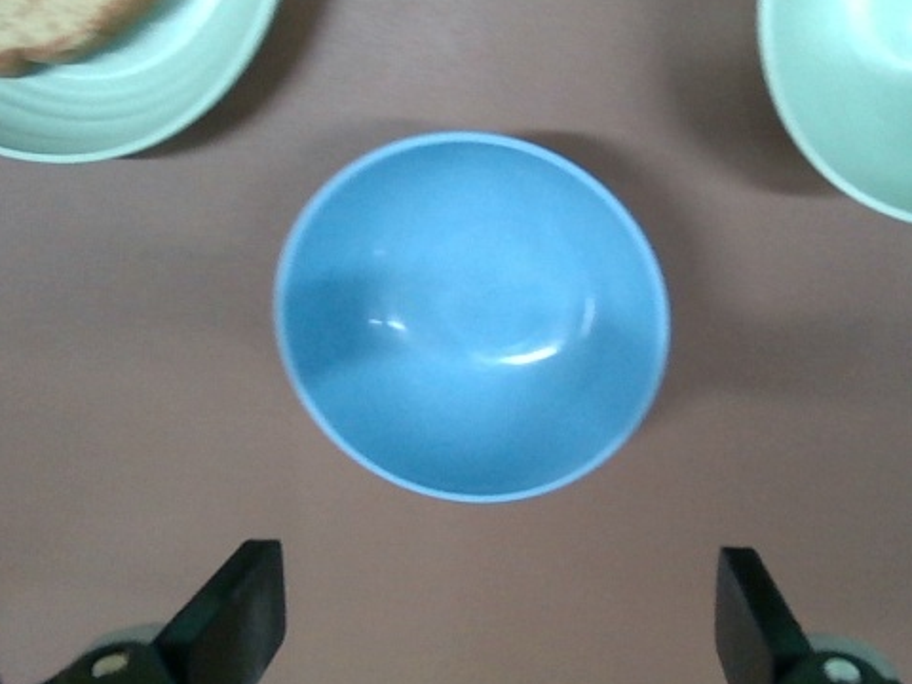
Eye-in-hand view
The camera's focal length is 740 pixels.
1. How far do I shift left or right to line up with the pale-green plate seen at column 113, row 103? Roughly is fine. Spell it out.
Left sixteen centimetres
2. How far do I shift left or right to line up with the blue bowl seen at column 472, row 303? Roughly is fine. Spell it out.
Left two centimetres
3. To aim straight at the pale-green plate seen at column 113, row 103, how far up or down in the tool frame should the gripper travel? Roughly is fine. Spell it out.
Up thirteen centimetres
